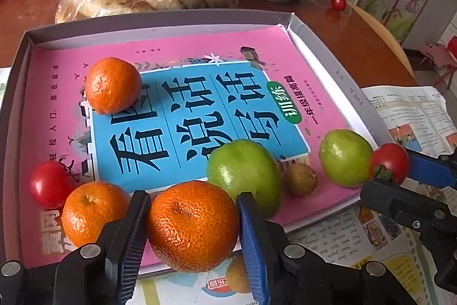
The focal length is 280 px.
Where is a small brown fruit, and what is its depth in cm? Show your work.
Pixel: (300, 179)
Edge pixels: (300, 162), (300, 197)
Size in pixels = 197 - 162 = 35 px
Real size ≈ 2.4 cm
Distance = focal length * real size / size in pixels = 280 * 2.4 / 35 = 19.2 cm
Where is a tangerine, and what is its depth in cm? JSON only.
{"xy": [193, 225], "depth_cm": 9.7}
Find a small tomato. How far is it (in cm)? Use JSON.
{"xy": [49, 183], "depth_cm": 14.4}
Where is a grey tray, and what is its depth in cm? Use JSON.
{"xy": [10, 109], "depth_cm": 17.4}
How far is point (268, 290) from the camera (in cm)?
6.7
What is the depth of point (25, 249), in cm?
13.5
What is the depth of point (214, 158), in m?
0.17
